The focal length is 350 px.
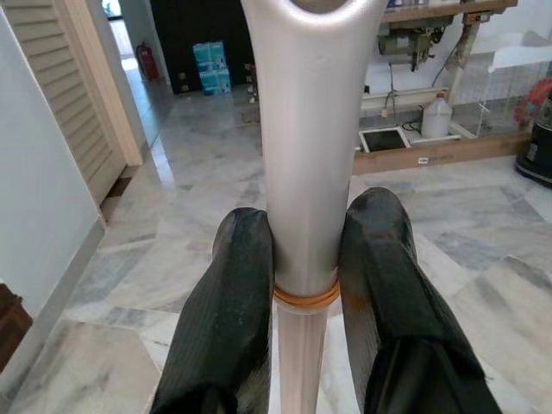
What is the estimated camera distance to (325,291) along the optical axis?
0.332ft

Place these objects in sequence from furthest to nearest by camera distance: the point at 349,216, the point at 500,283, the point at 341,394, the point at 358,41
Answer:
the point at 500,283 → the point at 341,394 → the point at 349,216 → the point at 358,41

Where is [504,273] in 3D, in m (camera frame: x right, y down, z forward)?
(0.696, 0.206, 1.087)

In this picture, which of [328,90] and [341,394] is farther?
[341,394]

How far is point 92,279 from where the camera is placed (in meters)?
1.263

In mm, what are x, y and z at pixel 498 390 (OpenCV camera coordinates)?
(506, 424, 815)

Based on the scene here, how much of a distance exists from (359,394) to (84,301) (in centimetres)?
130.9

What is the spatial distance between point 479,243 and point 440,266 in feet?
0.641

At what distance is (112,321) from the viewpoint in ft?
3.559

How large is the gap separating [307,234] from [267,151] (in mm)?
22

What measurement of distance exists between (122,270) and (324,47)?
54.21 inches

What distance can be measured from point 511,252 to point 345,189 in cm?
132.3

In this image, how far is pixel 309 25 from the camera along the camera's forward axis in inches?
2.36

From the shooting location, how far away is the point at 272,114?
0.072 meters

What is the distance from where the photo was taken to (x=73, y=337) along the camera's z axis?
3.436ft

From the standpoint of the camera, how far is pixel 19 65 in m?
1.105

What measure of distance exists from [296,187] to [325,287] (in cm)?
3.6

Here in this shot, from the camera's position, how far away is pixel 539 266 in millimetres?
1100

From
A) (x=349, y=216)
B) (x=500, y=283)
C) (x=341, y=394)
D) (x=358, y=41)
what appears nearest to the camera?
(x=358, y=41)

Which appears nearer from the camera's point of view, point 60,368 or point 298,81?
point 298,81

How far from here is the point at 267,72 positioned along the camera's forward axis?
0.222 ft

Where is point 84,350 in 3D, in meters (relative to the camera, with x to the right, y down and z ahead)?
(-0.558, 0.410, 1.004)

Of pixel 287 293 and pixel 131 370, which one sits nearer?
pixel 287 293
